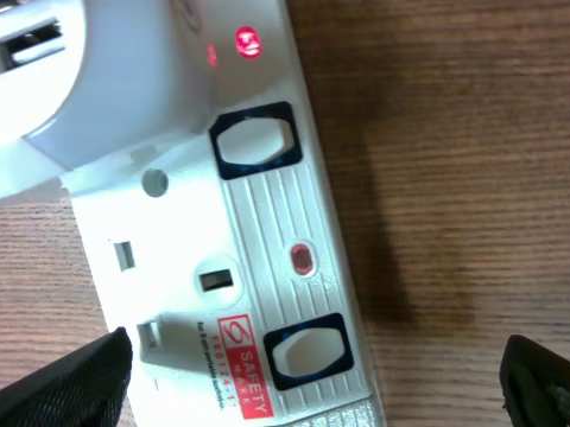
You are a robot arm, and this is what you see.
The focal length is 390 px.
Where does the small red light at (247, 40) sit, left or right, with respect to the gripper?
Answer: left
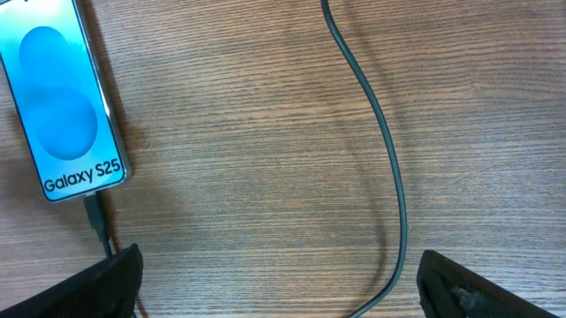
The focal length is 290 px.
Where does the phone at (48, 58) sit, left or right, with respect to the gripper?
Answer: left
